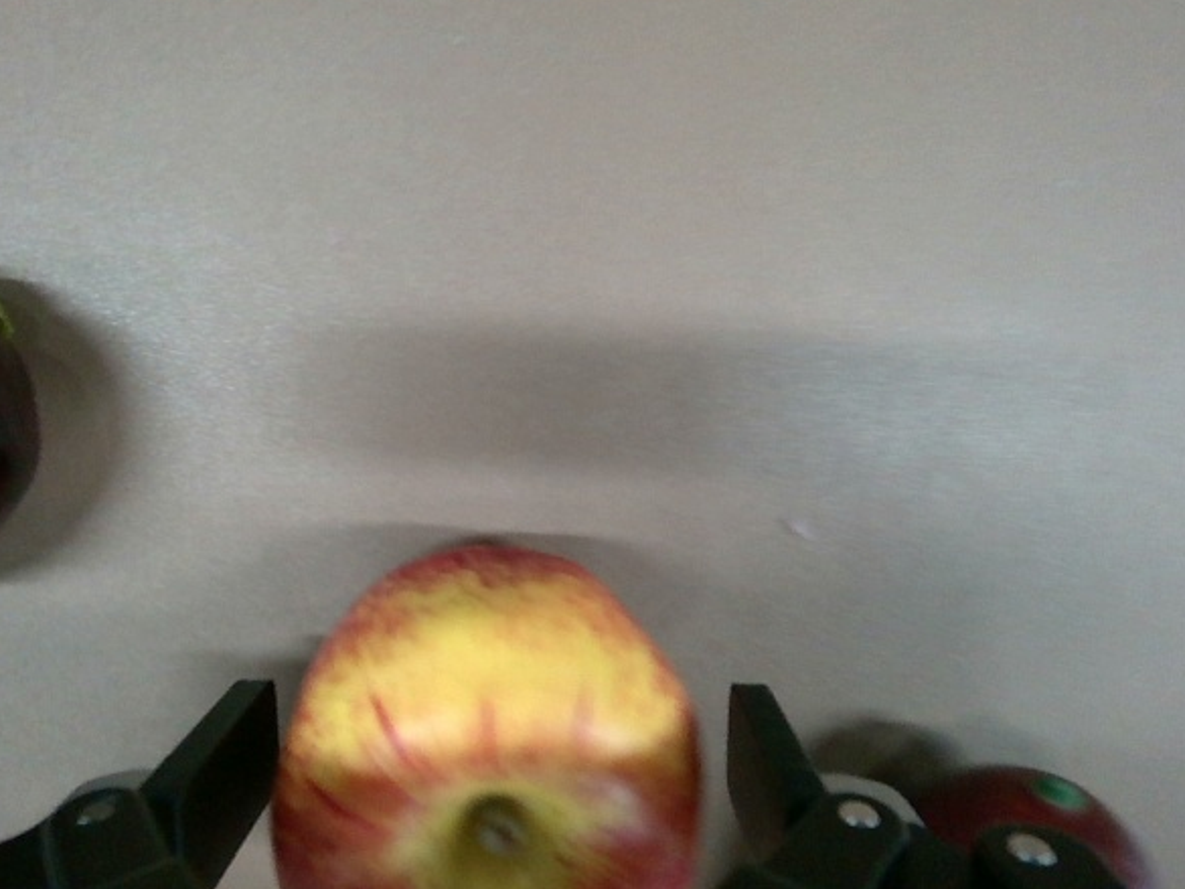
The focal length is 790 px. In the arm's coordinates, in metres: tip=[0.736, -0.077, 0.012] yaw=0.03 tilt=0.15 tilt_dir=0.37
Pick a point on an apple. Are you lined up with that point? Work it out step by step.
Apple: at (487, 738)
Where the gripper would land: (502, 728)
Error right in the picture: about -0.005 m
Error up in the picture: about 0.020 m
Picture right, in the arm's axes = (cos(yaw), sin(yaw)) = (cos(0.03), sin(0.03)) = (1.000, 0.030)
Picture up, in the arm's axes = (-sin(yaw), cos(yaw)) = (-0.030, 1.000)
Move = error right * picture right + error up * picture up = -0.005 * (1.000, 0.030) + 0.020 * (-0.030, 1.000) = (-0.006, 0.020) m
New position = tip + move = (0.736, -0.077) + (-0.006, 0.020) = (0.730, -0.057) m
Distance to move = sqrt((-0.006)^2 + 0.020^2) = 0.021 m
Lined up (within 0.02 m)? 0.021 >= 0.02, so no
